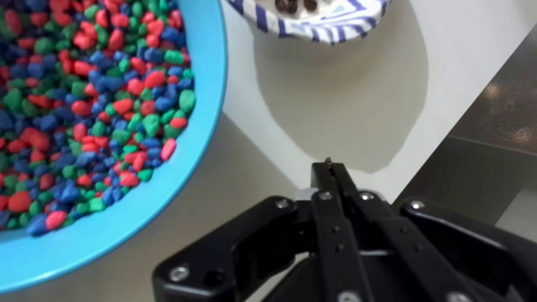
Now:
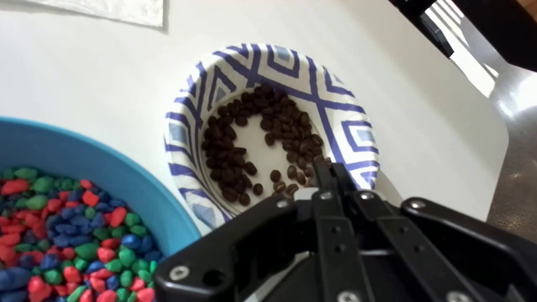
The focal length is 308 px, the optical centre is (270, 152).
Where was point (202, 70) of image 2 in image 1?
out of view
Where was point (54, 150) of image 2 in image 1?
out of view
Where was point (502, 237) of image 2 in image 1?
on the gripper
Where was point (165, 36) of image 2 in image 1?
out of view
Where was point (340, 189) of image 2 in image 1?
on the gripper
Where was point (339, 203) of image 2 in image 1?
on the gripper
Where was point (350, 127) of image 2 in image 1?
out of view
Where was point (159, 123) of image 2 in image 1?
out of view
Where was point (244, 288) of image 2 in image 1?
on the gripper
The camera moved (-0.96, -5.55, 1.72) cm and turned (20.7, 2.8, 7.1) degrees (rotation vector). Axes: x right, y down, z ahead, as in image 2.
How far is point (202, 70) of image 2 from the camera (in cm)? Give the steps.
In image 1: out of view, so can't triangulate
Estimated depth ≈ 19.1 cm
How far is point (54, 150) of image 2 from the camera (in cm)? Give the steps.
In image 1: out of view, so can't triangulate
Estimated depth ≈ 12.8 cm
